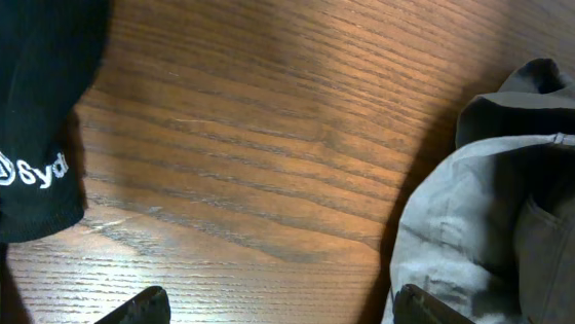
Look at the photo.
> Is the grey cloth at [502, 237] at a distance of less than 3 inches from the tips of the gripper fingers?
no
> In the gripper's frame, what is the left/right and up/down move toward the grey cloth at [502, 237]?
right: 5.5 inches; down: 2.0 inches
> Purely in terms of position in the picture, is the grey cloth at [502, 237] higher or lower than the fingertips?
higher
